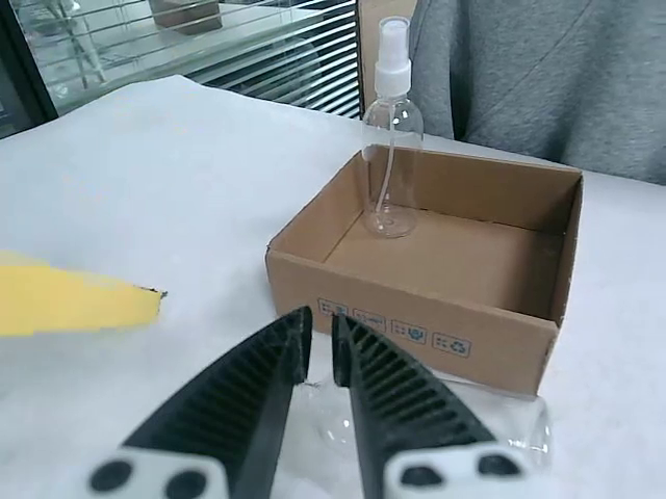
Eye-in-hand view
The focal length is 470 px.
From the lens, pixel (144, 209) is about 44cm away.
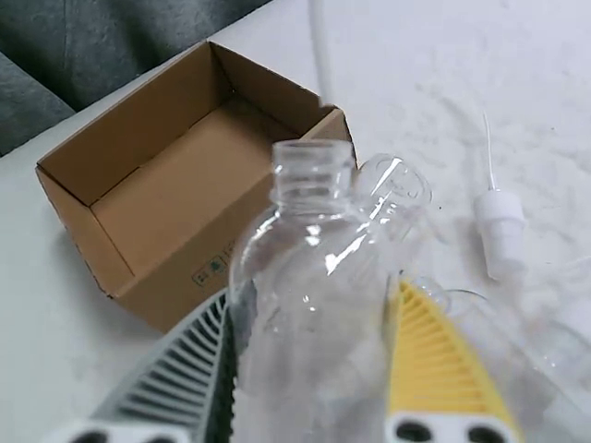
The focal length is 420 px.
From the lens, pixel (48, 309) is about 33cm away.
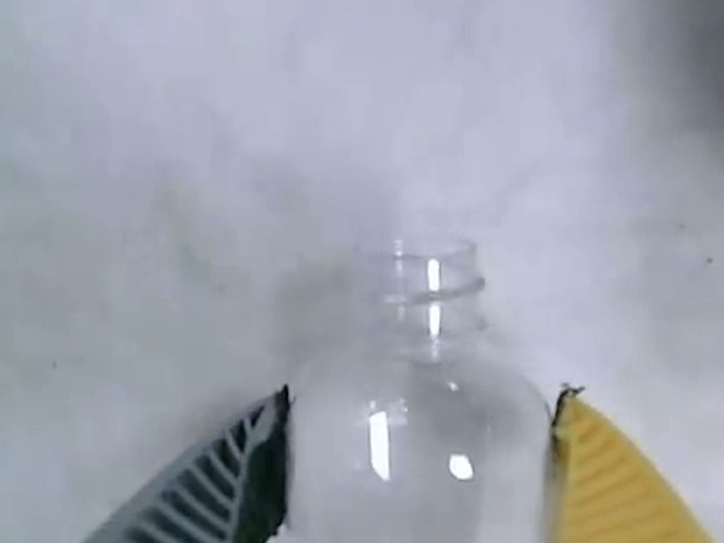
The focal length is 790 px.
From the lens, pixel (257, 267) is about 14cm away.
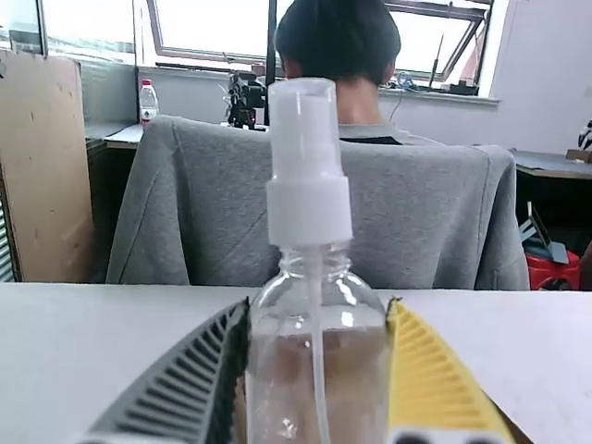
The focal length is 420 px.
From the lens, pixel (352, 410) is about 11cm away.
